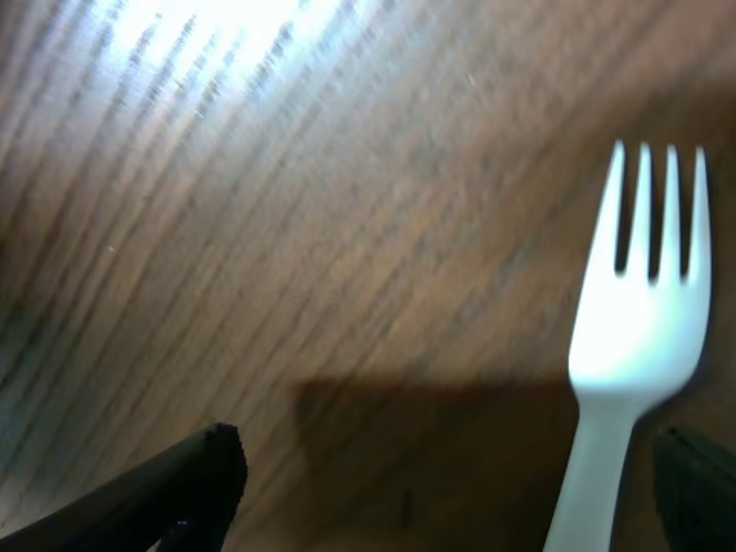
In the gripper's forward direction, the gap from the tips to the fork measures 0.5in.
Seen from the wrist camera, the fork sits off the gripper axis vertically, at 0.9in up.
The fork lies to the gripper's right.
